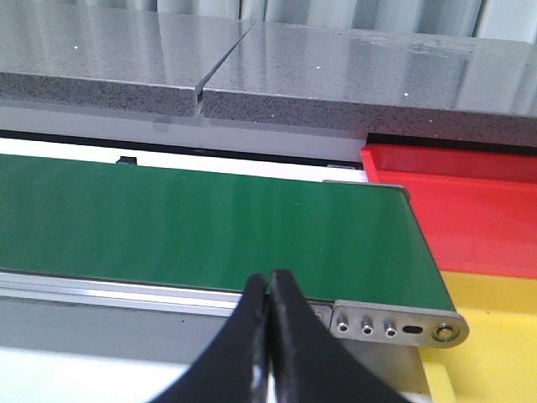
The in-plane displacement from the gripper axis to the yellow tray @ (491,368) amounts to 6.1 inches to the right and 5.9 inches down.
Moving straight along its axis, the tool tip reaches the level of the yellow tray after 5.4 inches.
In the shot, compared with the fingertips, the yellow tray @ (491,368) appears lower.
